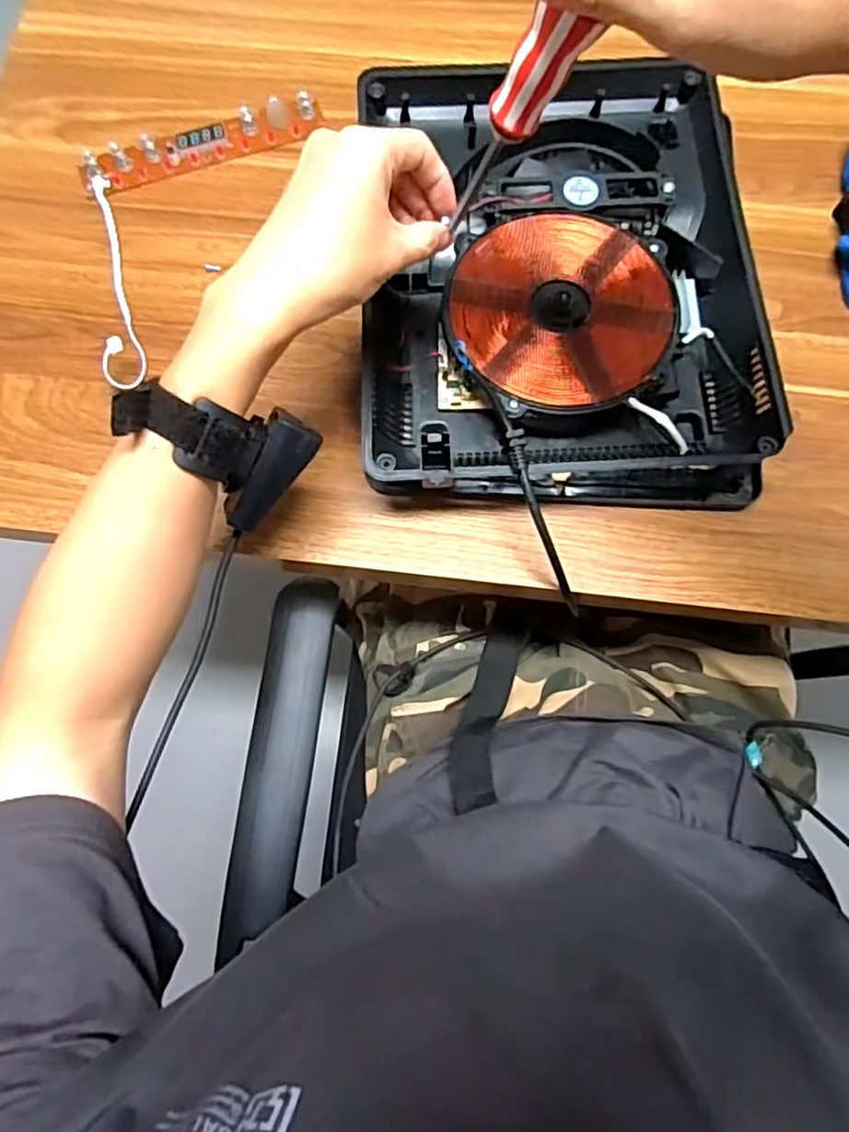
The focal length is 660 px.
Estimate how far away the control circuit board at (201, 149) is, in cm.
55.8
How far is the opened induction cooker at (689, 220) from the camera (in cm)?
48.7
